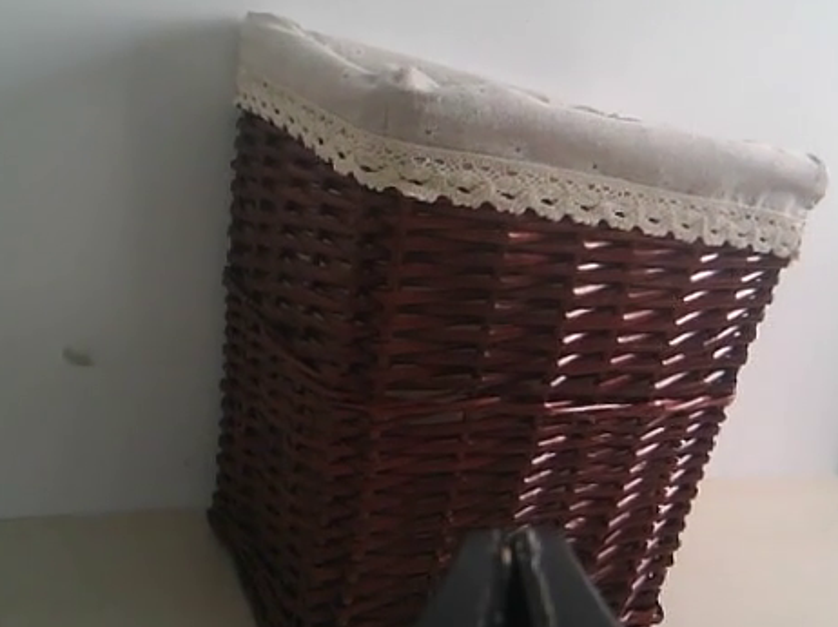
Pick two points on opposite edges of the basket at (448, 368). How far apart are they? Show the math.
Physical span: about 32.2 cm
Edge pixels: (224, 390), (683, 519)
Apparent span = sqrt((683 - 224)^2 + (519 - 390)^2) = 477 px
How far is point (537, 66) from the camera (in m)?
0.669
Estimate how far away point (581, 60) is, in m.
0.685
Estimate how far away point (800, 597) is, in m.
0.777
